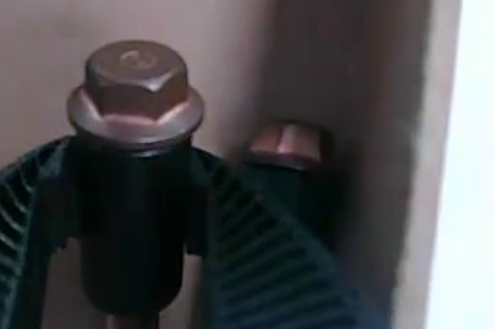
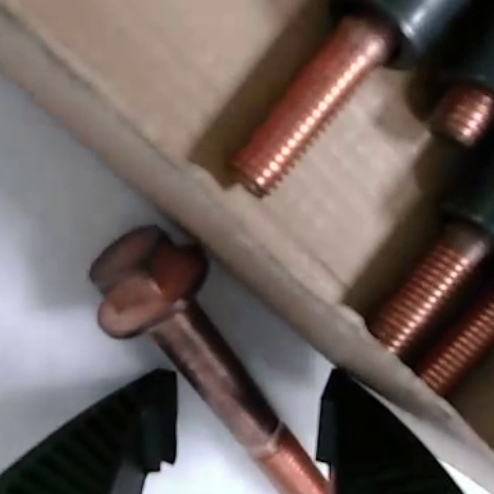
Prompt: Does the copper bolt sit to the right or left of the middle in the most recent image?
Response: right

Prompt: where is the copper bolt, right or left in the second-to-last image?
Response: left

